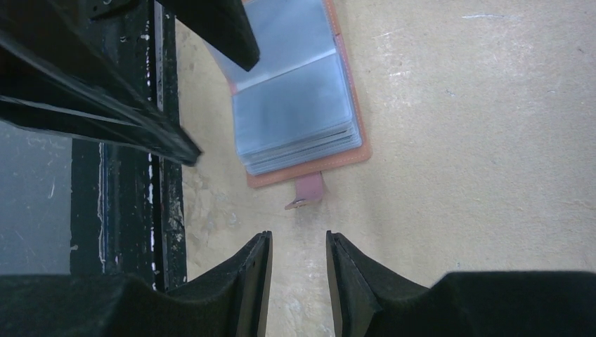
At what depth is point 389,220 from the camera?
8.63 inches

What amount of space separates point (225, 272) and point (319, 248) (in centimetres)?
15.2

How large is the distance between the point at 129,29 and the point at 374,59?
0.273 metres

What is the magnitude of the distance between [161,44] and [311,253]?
26.2cm

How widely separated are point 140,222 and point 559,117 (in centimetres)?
35.0

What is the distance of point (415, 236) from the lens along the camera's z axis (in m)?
0.212

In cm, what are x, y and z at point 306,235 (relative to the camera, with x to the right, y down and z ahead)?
(0.2, 4.9, 24.0)

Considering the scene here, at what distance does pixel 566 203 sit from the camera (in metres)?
0.184

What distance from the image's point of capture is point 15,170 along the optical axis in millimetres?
370

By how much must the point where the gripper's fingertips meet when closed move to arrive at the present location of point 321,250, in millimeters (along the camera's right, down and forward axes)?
(16, 34, 87)

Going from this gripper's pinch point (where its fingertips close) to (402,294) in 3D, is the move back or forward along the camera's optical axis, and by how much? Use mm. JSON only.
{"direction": "back", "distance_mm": 80}

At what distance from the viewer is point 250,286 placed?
95 millimetres

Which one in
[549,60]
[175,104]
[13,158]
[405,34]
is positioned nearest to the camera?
[549,60]

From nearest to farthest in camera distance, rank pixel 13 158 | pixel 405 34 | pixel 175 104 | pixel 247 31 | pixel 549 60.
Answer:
pixel 247 31, pixel 549 60, pixel 405 34, pixel 175 104, pixel 13 158

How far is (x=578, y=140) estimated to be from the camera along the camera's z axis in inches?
7.26

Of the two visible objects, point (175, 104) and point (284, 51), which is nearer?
point (284, 51)

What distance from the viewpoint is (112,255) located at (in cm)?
30.4

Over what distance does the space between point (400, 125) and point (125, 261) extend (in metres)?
0.286

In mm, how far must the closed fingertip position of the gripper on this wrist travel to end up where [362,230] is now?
91

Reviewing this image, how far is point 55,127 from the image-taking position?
131 millimetres

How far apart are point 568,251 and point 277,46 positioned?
243 mm

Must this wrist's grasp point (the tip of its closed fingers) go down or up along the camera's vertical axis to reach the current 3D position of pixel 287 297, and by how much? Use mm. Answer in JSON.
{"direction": "down", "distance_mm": 73}

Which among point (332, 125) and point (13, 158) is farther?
point (13, 158)

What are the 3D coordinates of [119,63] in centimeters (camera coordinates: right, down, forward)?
(-20.2, -12.0, 33.1)

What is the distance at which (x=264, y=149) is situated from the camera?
234 mm

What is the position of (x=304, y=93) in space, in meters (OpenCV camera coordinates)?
(0.001, -0.061, 0.232)
